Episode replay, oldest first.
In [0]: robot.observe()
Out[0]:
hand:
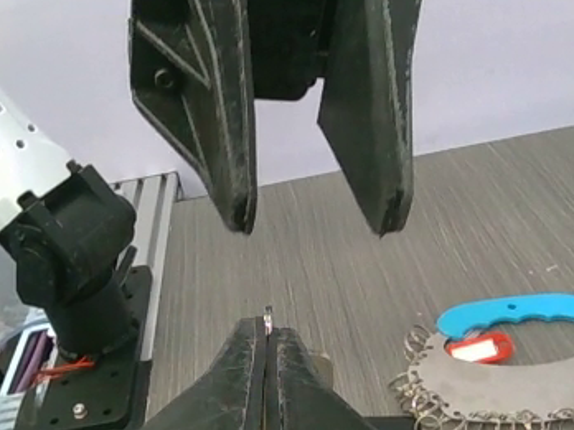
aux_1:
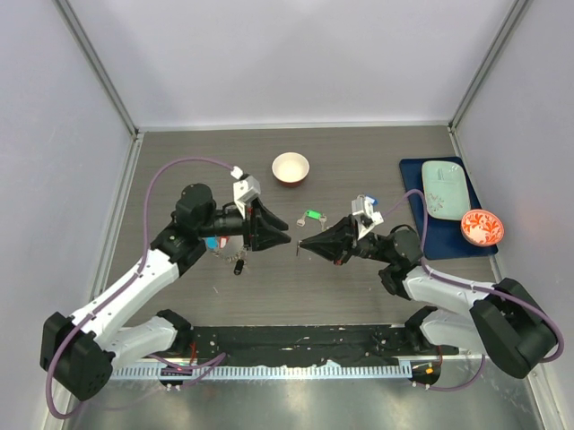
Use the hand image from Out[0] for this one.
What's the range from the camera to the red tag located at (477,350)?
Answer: Approximately 45.3cm.
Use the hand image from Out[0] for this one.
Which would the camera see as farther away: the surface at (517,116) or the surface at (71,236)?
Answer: The surface at (517,116).
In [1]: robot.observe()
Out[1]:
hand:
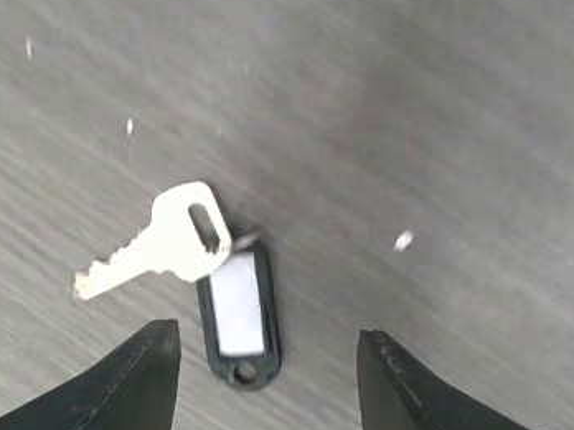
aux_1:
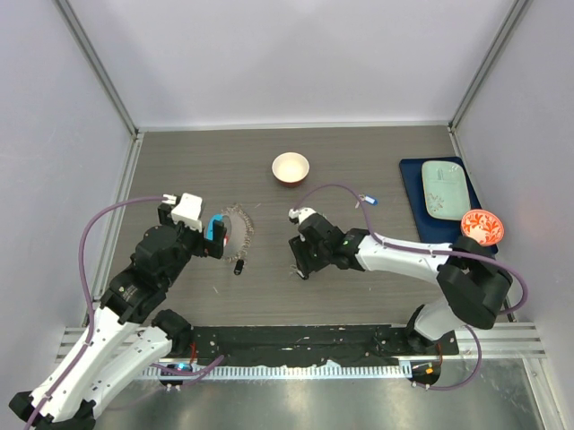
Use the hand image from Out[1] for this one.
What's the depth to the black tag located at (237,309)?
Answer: Approximately 18.1cm.
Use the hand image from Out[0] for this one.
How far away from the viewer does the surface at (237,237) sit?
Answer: Approximately 64.9cm.
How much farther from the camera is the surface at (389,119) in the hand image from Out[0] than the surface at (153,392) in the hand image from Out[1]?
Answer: 4.7cm.
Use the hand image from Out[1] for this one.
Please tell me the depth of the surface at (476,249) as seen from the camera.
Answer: Approximately 17.1cm.
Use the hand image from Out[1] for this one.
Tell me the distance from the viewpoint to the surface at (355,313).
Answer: Approximately 17.9cm.
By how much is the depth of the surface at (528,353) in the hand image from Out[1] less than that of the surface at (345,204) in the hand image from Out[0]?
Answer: 49.2cm.
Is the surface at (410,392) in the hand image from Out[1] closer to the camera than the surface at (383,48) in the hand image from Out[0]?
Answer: Yes.
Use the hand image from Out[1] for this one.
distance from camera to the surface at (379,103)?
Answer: Approximately 16.7cm.
